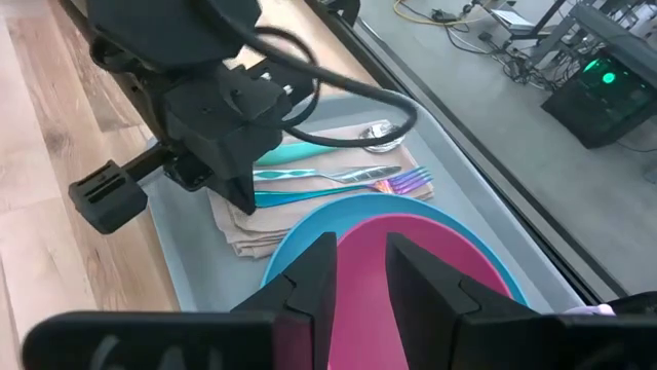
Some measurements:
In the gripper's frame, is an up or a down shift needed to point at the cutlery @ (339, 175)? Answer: down
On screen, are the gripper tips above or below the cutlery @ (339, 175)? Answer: below
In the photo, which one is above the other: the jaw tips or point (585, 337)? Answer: the jaw tips
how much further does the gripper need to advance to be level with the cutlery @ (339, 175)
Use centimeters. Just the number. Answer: 25.5
